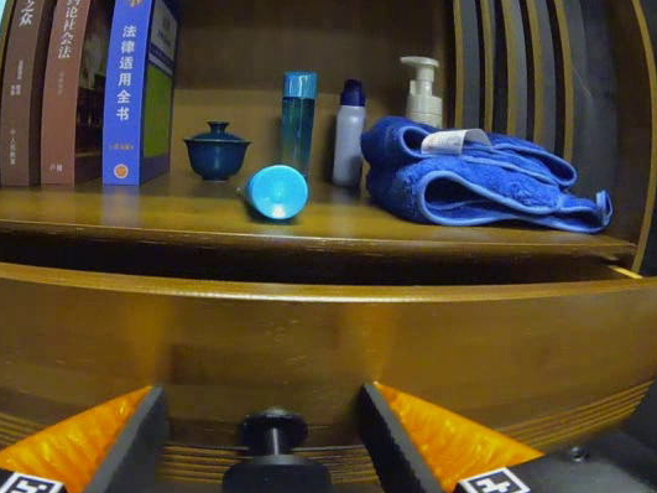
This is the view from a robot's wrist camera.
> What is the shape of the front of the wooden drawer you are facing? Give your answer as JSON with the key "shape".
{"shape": "wide and curved, bowing outward"}
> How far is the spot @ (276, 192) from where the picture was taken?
220 mm from the camera.
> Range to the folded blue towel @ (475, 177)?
Looks like 256 mm.
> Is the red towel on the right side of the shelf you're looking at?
The towel there is blue, not red.
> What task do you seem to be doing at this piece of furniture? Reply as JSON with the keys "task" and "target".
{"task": "opening or closing a drawer", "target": "wooden drawer with a dark knob"}
